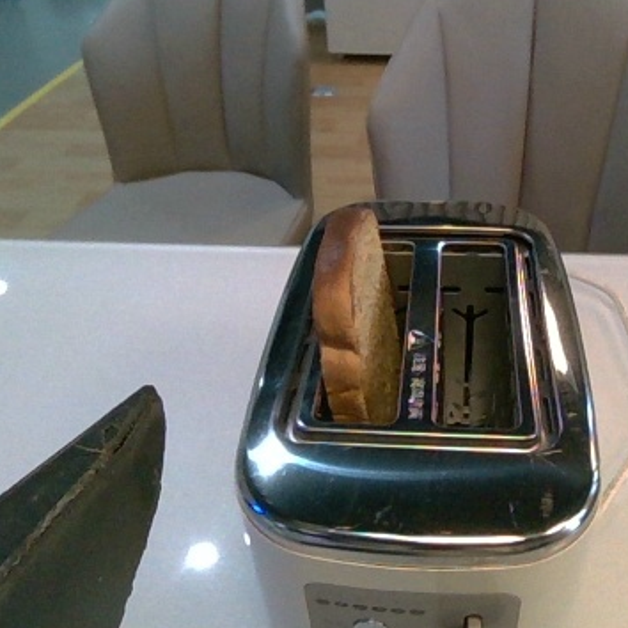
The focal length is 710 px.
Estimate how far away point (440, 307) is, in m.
0.372
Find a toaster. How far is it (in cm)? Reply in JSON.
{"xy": [417, 547], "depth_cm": 25.5}
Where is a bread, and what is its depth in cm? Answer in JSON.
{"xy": [353, 311], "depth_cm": 32.6}
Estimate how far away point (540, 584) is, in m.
0.266
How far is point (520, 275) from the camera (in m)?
0.393
